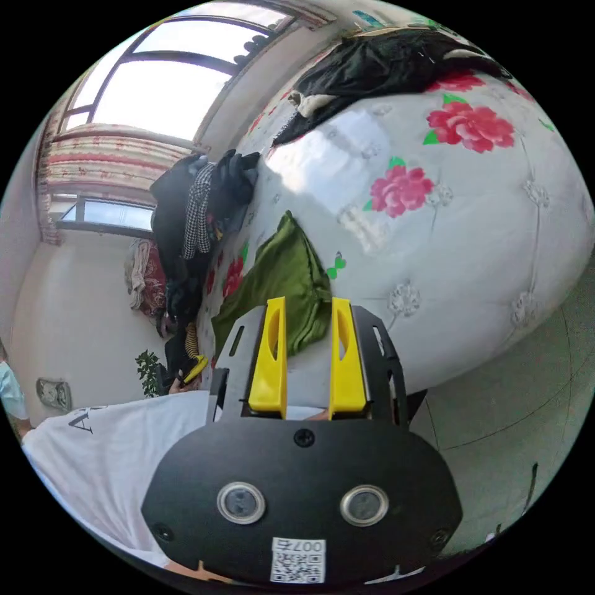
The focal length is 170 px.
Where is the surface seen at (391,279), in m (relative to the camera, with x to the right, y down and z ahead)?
(0.127, -0.035, 0.218)

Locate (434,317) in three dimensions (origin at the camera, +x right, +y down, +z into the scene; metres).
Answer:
(0.161, 0.015, 0.170)

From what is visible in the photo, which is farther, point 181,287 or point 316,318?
point 181,287

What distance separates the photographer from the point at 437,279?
0.562ft

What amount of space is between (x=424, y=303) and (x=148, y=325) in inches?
103.67

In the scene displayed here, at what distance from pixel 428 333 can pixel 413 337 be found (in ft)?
0.064

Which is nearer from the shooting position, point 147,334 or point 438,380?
point 438,380

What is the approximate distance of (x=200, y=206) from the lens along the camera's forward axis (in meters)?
0.605

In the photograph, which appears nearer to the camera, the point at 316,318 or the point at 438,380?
the point at 438,380

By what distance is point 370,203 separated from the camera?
0.251 m

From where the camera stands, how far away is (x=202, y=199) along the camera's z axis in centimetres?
58.6

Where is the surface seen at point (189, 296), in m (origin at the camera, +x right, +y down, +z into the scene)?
(-0.836, -0.062, 1.190)

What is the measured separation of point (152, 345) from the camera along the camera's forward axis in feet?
5.496

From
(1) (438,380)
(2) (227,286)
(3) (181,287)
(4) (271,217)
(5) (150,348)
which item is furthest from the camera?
(5) (150,348)

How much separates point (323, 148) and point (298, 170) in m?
0.103

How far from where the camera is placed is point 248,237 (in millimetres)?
616

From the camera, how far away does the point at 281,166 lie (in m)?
0.509

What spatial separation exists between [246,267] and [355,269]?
0.423 meters

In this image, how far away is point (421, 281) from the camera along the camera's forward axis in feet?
0.612

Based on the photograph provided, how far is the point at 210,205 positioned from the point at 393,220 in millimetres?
727

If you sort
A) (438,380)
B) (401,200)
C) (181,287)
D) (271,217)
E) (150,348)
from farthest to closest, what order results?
(150,348) > (181,287) > (271,217) > (401,200) > (438,380)

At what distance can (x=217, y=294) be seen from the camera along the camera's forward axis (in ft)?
2.824

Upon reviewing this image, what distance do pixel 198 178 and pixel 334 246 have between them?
0.677 metres
